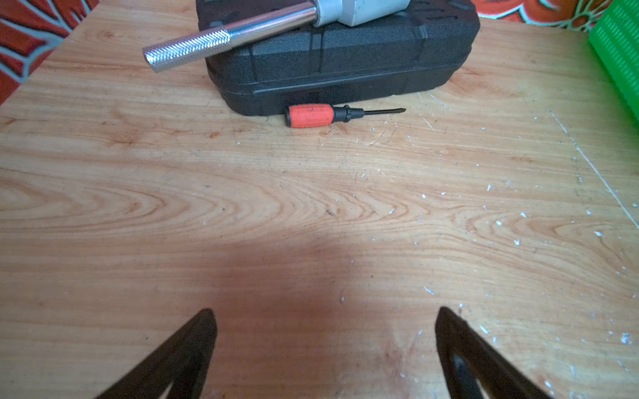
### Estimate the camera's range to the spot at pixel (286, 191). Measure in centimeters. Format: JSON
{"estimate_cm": 18.0}

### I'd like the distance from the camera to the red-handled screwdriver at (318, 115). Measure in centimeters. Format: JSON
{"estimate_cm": 19.9}

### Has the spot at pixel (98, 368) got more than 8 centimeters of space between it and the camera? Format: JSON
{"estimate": true}

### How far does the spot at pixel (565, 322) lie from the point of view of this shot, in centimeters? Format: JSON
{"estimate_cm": 15.6}

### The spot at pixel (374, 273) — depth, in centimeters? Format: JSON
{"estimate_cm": 15.8}

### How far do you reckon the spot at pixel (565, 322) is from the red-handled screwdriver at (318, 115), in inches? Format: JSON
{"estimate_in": 9.2}

